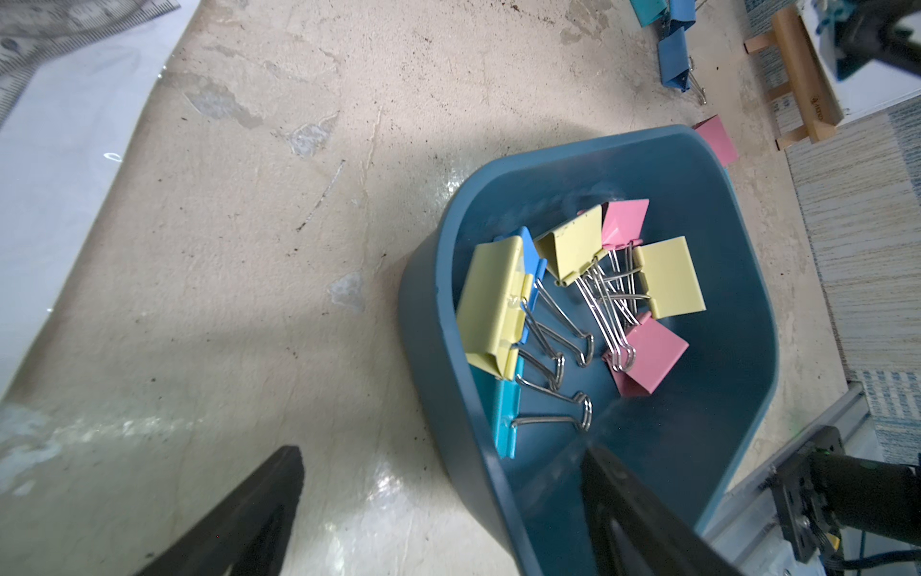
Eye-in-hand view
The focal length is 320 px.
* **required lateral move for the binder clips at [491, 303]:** right
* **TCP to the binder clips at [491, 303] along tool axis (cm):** 5.2
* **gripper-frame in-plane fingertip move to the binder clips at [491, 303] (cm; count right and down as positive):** 1.6, -2.0
